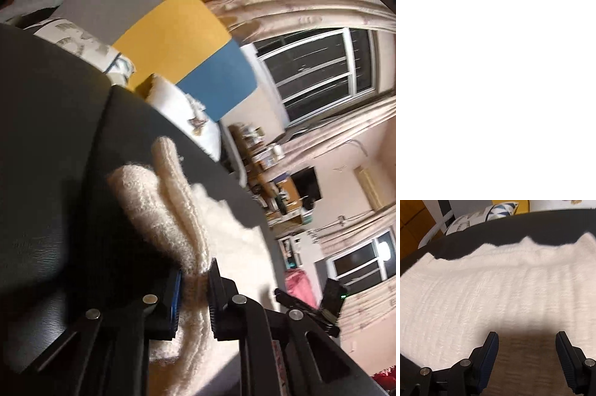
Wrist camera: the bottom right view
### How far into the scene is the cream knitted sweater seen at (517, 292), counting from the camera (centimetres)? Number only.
18.6

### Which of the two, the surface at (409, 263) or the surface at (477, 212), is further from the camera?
surface at (477, 212)

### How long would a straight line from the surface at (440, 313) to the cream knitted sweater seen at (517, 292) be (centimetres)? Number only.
13.0

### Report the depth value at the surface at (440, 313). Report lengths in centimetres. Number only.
22.4

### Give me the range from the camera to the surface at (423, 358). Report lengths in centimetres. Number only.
19.2

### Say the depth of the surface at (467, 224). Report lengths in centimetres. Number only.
79.7

